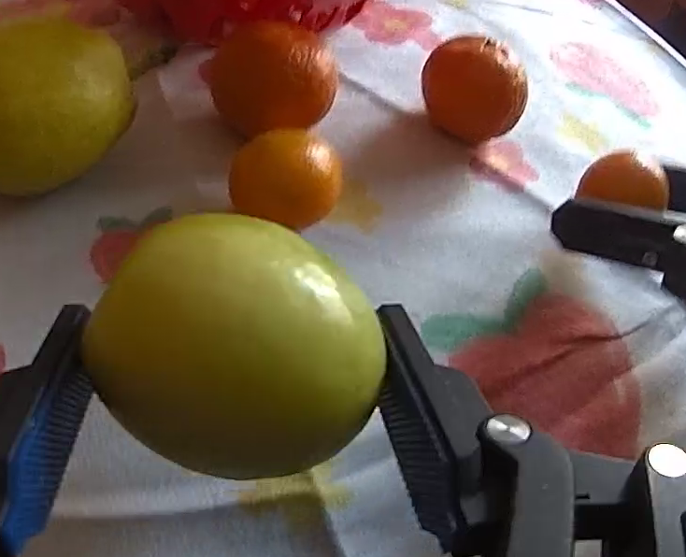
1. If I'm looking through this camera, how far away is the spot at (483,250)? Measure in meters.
0.21 meters, roughly.
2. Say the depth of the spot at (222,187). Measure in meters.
0.20 meters or so.
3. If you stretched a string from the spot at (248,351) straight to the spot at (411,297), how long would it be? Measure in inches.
Roughly 4 inches.
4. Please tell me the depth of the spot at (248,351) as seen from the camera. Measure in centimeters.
Its depth is about 9 centimeters.
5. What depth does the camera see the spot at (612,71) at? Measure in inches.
It's about 13 inches away.
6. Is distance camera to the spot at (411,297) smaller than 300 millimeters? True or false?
True.
